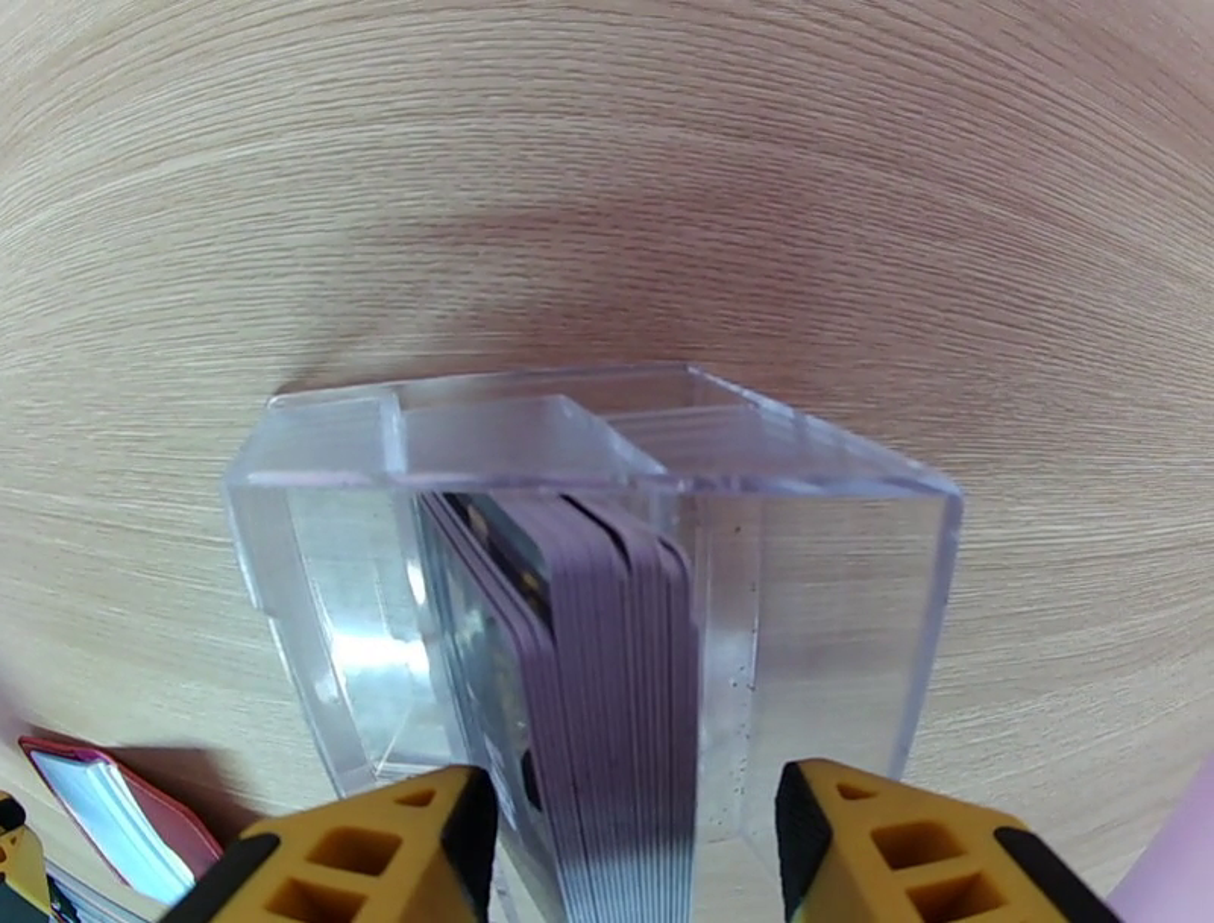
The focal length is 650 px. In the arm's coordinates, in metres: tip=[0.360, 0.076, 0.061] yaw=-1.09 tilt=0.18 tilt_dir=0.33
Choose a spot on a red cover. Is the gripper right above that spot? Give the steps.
Red cover: pixel (170, 819)
Going straight down, the gripper lands at: (647, 794)
Offset right in the image ~ -0.171 m
Offset up in the image ~ -0.090 m
Image right, in the arm's axes = (cos(yaw), sin(yaw)) = (cos(-1.09), sin(-1.09)) = (0.462, -0.887)
Image up, in the arm's axes = (-sin(yaw), cos(yaw)) = (0.887, 0.462)
Move = offset right * image right + offset up * image up = -0.171 * (0.462, -0.887) + (-0.090) * (0.887, 0.462) = (-0.159, 0.110) m
Goal = tip + move = (0.360, 0.076) + (-0.159, 0.110) = (0.201, 0.186) m
Length of the move = sqrt((-0.159)**2 + 0.110**2) = 0.193 m
Lined up (within 0.02 m)? 0.193 >= 0.02, so no
